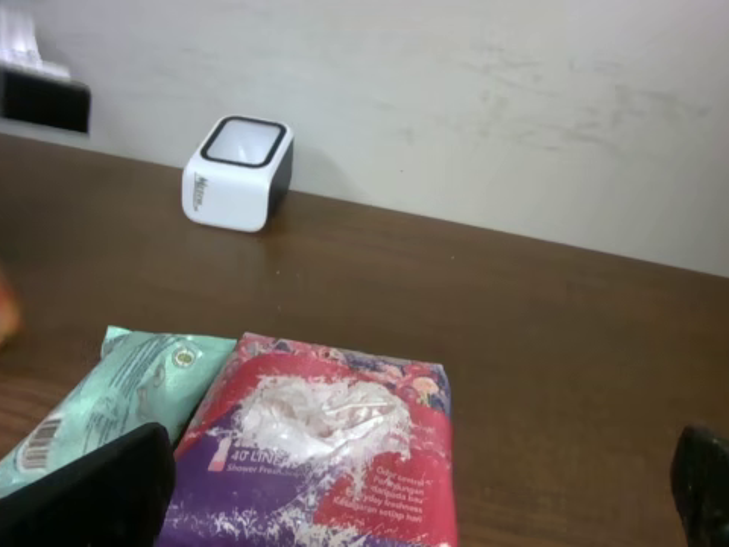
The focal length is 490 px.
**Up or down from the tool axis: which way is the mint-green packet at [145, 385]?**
down

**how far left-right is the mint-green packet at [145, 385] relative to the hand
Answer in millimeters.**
left by 149 mm

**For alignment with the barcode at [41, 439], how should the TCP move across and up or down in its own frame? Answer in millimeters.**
left by 180 mm and down by 99 mm

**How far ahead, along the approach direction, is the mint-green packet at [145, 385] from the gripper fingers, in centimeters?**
14.4 cm

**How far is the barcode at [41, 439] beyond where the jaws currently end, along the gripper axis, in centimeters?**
10.6 cm

